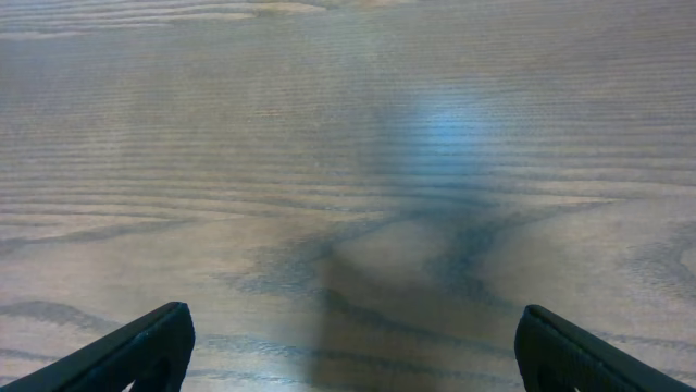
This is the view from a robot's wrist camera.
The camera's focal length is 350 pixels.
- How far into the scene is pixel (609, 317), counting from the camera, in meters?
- Somewhere near 0.175 meters.
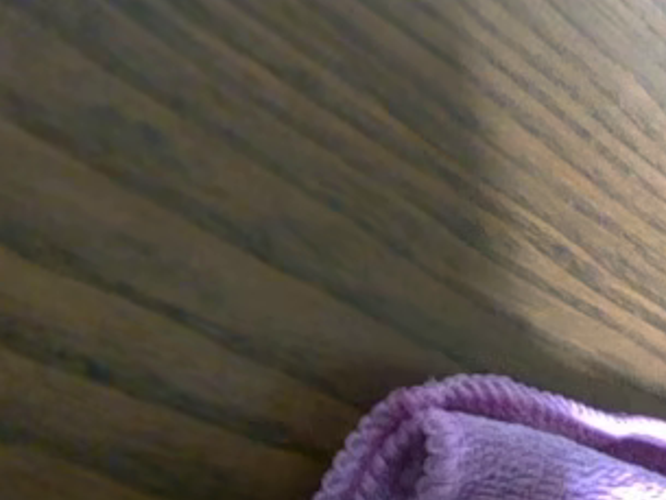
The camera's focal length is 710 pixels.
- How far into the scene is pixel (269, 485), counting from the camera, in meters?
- Somewhere near 0.098 meters.
